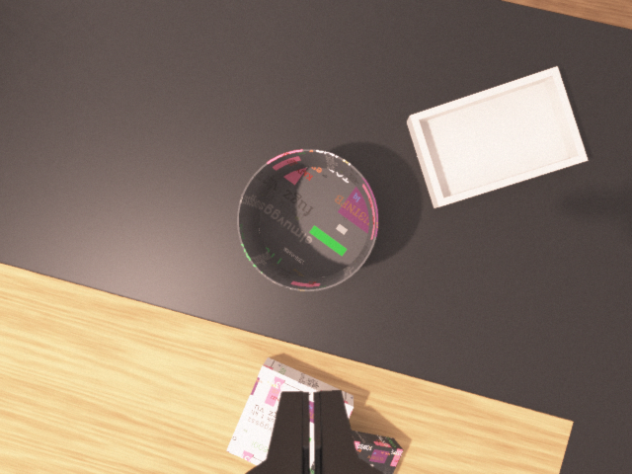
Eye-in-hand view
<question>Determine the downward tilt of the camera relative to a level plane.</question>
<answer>approx. 85°</answer>
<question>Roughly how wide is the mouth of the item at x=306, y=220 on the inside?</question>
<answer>approx. 0.118 m</answer>
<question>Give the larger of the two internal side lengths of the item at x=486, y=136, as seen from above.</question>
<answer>approx. 0.128 m</answer>
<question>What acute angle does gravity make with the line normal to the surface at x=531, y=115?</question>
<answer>approx. 0°</answer>
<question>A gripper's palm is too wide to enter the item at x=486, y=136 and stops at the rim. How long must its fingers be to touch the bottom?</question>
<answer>approx. 0.017 m</answer>
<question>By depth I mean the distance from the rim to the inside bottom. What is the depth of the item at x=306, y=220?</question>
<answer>approx. 0.070 m</answer>
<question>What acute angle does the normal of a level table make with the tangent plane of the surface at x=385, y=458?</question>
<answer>approx. 62°</answer>
